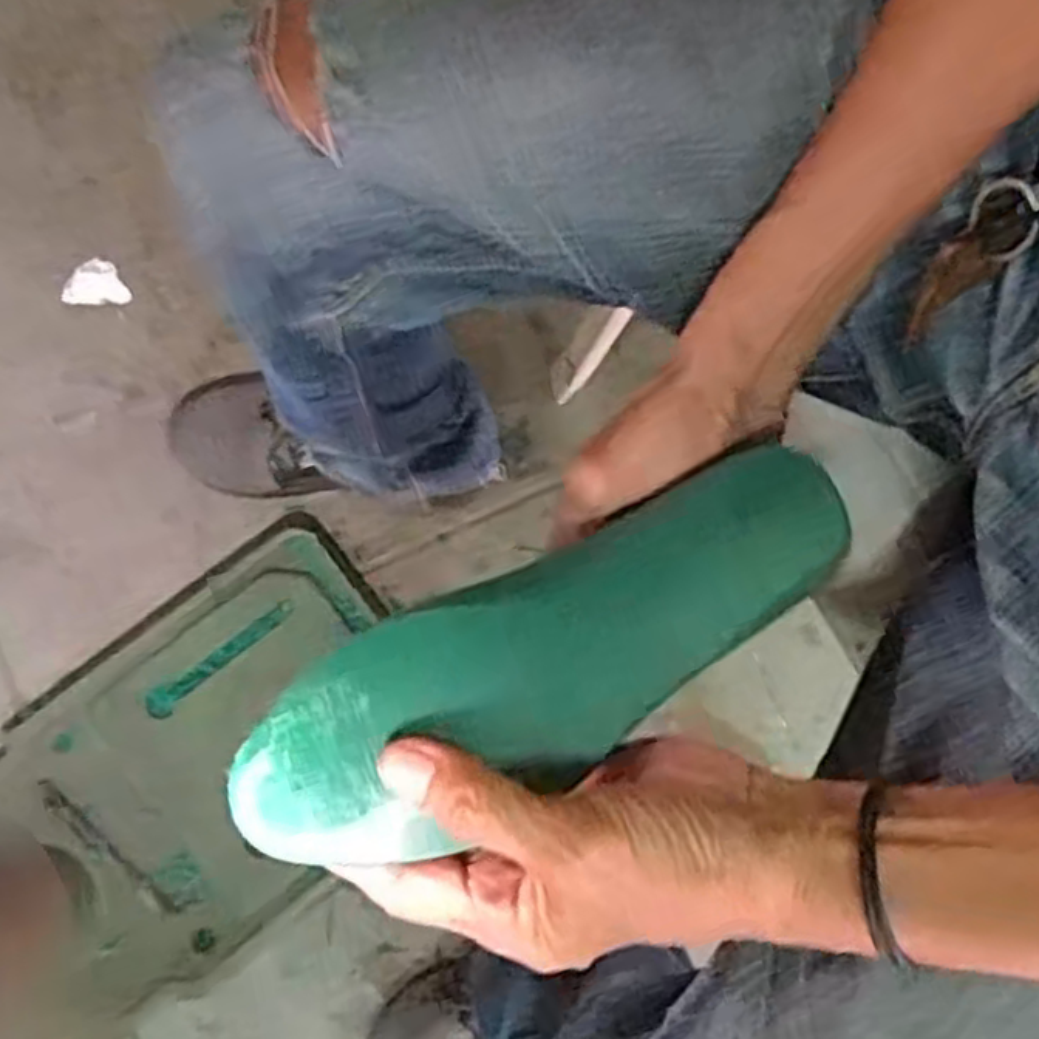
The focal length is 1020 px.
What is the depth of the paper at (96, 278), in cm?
90.7
